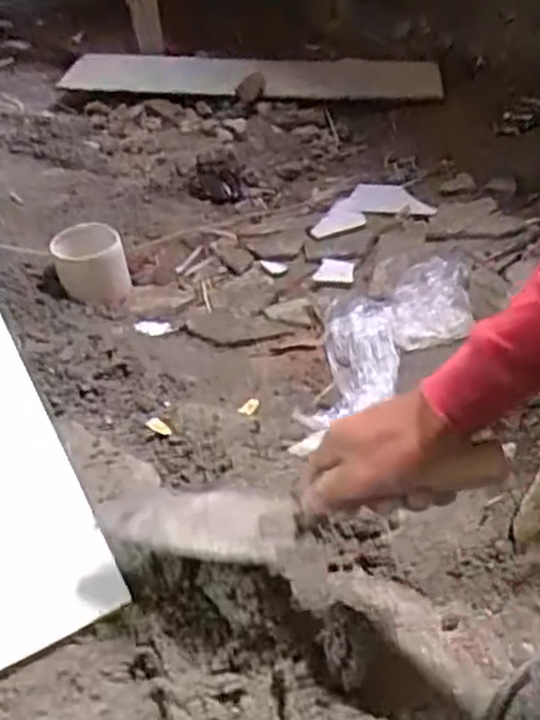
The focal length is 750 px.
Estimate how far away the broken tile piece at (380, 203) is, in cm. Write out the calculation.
Edges: (309, 234), (435, 208)
Real span: about 20.9 cm
Span in pixels = sqrt((435 - 309)^2 + (234 - 208)^2) = 129 px
Distance = focal length * real span / span in pixels = 750 * 20.9 / 129 = 121.5 cm
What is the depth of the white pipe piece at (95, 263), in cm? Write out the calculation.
Edges: (53, 263), (127, 263)
Real span: about 10.5 cm
Span in pixels = 127 - 53 = 74 px
Distance = focal length * real span / span in pixels = 750 * 10.5 / 74 = 106.4 cm
